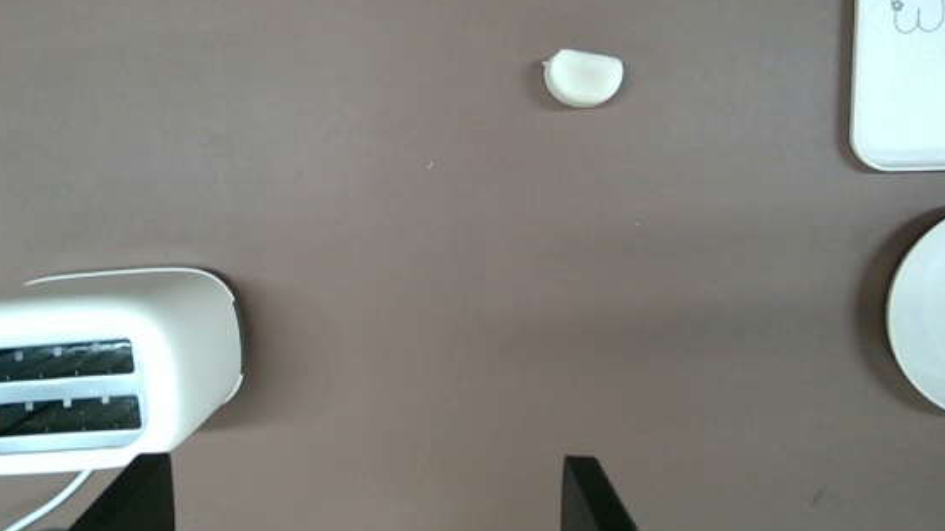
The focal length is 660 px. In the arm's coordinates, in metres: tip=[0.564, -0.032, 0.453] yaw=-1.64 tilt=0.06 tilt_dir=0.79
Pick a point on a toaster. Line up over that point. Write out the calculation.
Toaster: at (62, 374)
Going straight down, the gripper lands at: (420, 288)
Offset right in the picture ≈ -0.282 m
Offset up in the picture ≈ -0.053 m
Picture right, in the arm's axes = (cos(yaw), sin(yaw)) = (cos(-1.64), sin(-1.64)) = (-0.069, -0.998)
Picture up, in the arm's axes = (-sin(yaw), cos(yaw)) = (0.998, -0.069)
Move = offset right × picture right + offset up × picture up = -0.282 × (-0.069, -0.998) + (-0.053) × (0.998, -0.069) = (-0.033, 0.285) m
Target = tip + move = (0.564, -0.032) + (-0.033, 0.285) = (0.531, 0.253) m
Length of the move = √((-0.033)² + 0.285²) = 0.287 m
Already lined up (within 0.02 m)? 0.287 ≥ 0.02, so no
